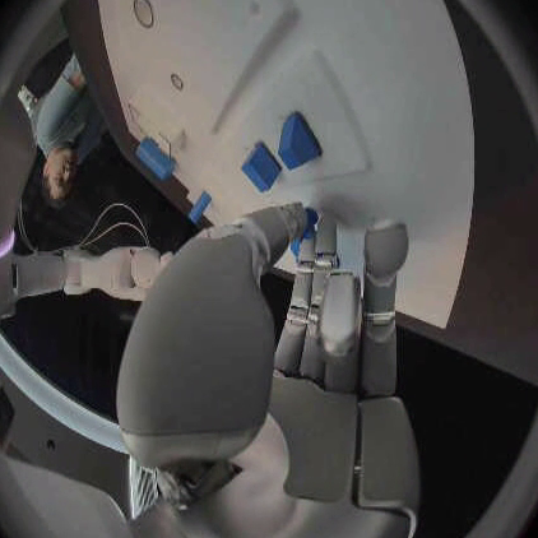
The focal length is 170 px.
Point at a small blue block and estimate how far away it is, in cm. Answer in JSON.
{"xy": [297, 142], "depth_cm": 7.2}
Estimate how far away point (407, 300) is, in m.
0.139
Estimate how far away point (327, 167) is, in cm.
8.7
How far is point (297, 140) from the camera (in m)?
0.072
